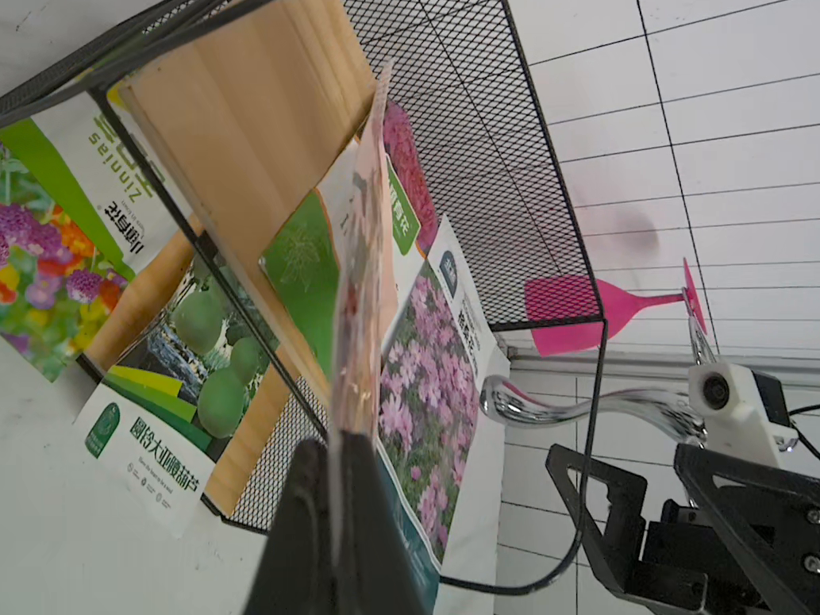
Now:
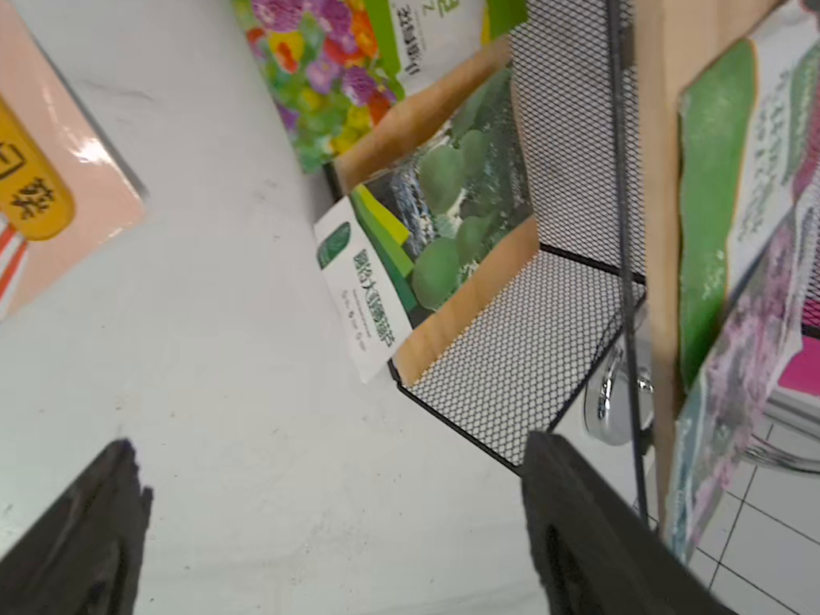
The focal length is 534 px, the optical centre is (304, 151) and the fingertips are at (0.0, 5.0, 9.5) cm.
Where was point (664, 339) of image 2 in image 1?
[329, 418]
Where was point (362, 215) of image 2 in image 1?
[126, 389]
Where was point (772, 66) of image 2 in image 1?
[336, 198]
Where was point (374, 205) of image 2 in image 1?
[137, 375]
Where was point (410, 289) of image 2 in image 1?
[199, 429]
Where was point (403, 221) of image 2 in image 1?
[172, 374]
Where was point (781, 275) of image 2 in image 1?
[437, 310]
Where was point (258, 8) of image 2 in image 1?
out of view
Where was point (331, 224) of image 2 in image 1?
[94, 412]
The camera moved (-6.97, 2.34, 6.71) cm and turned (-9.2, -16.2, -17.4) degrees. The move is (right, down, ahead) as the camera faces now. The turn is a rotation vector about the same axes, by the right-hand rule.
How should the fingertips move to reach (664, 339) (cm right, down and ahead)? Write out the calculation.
Match in image 1: (329, 418)
Lens distortion: small
With the camera's turn undone = (329, 418) rotated by (9.2, 16.2, 17.4) degrees = (410, 343)
Parallax in x = 410 - 664 = -254 px
Pixels from centre = 410 - 304 = 106 px
Depth = (focal length × move right - pixels from centre × move ahead) / parallax = (534 × (-6.97) - 106 × 6.71) / (-254) = (-3721.98 - 711.26) / (-254) = -4433.24 / (-254) = 17.5 cm
Right of the camera ≈ 11.8 cm
Down from the camera ≈ 5.8 cm
From the fingertips = (right, down, depth) - fingertips = (11.8, 5.8, 17.5) - (0.0, 5.0, 9.5) = (11.8, 0.8, 8.0) cm
Between the fingers? no
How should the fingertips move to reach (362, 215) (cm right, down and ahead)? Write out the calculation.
Match in image 1: (126, 389)
Lens distortion: small
With the camera's turn undone = (126, 389) rotated by (9.2, 16.2, 17.4) degrees = (243, 247)
Parallax in x = 243 - 362 = -119 px
Pixels from centre = 243 - 304 = -61 px
Depth = (focal length × move right - pixels from centre × move ahead) / parallax = (534 × (-6.97) - (-61) × 6.71) / (-119) = (-3721.98 - (-409.31)) / (-119) = -3312.67 / (-119) = 27.8 cm
Right of the camera ≈ 3.0 cm
Down from the camera ≈ 3.1 cm
From the fingertips = (right, down, depth) - fingertips = (3.0, 3.1, 27.8) - (0.0, 5.0, 9.5) = (3.0, -1.9, 18.3) cm
Between the fingers? no
